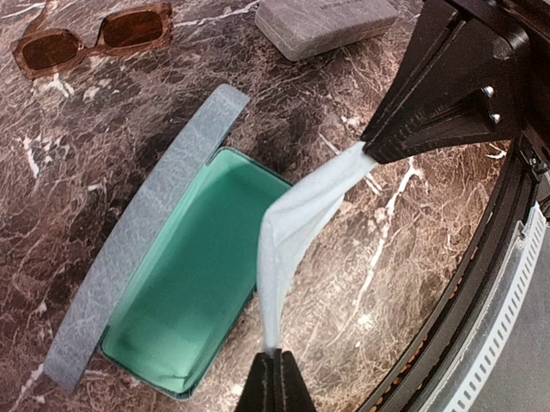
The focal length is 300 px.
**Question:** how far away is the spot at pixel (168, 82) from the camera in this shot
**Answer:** 21.5 cm, roughly.

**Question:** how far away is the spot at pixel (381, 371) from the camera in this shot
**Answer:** 19.7 cm, roughly.

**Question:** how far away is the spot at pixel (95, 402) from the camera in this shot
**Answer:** 14.8 cm, roughly.

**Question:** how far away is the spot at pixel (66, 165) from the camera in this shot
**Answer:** 18.2 cm, roughly.

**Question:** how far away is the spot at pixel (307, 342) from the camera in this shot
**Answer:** 19.2 cm, roughly.

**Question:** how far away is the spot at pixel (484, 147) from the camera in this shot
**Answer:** 28.9 cm, roughly.

